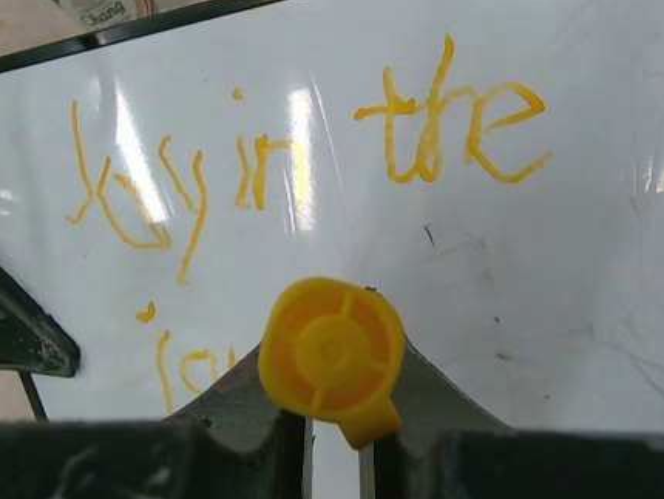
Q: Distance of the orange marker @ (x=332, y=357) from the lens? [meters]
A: 0.081 m
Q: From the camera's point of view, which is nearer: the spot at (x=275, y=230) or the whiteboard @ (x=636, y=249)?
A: the whiteboard @ (x=636, y=249)
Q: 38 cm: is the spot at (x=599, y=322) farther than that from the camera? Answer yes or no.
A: no
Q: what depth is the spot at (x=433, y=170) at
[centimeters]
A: 18.5 cm
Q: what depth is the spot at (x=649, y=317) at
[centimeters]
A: 17.9 cm
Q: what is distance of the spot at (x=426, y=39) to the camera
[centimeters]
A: 17.2 cm
